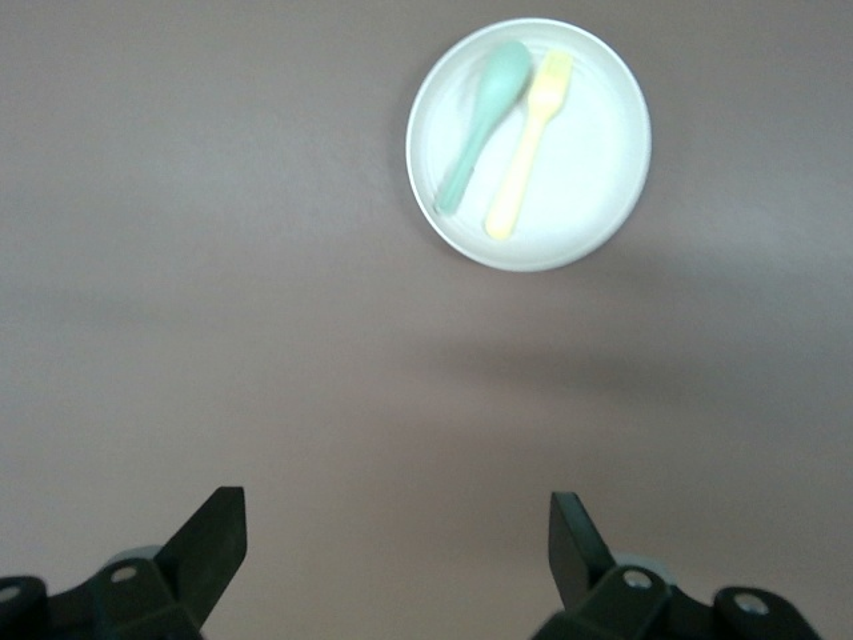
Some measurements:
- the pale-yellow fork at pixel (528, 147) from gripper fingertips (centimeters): 36.2
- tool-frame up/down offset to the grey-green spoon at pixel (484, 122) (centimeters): up by 20.8
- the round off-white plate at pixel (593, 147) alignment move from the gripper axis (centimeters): right by 14.9 and up by 19.0
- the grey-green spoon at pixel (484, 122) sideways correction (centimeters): right by 5.5
